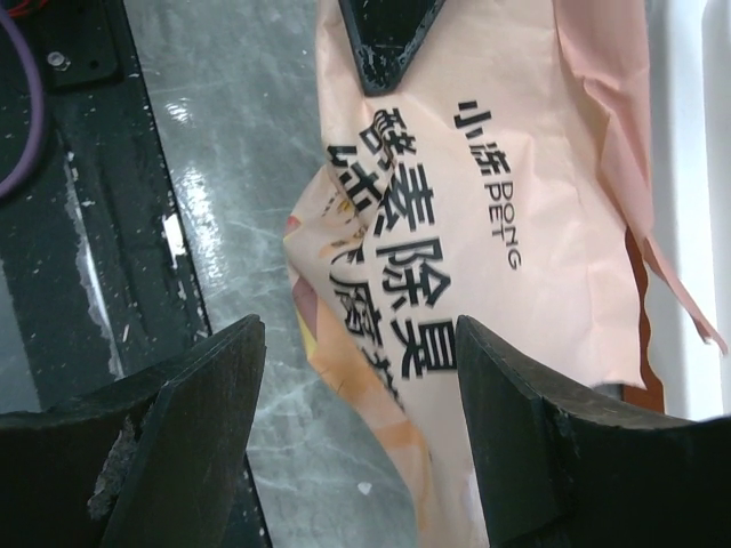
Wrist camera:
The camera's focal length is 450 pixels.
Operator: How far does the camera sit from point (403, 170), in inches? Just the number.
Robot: 6.1
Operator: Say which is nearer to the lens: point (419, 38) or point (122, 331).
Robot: point (419, 38)
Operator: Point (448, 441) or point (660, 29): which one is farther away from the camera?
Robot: point (660, 29)
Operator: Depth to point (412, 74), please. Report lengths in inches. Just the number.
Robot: 6.5
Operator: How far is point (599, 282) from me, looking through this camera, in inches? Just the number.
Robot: 6.8
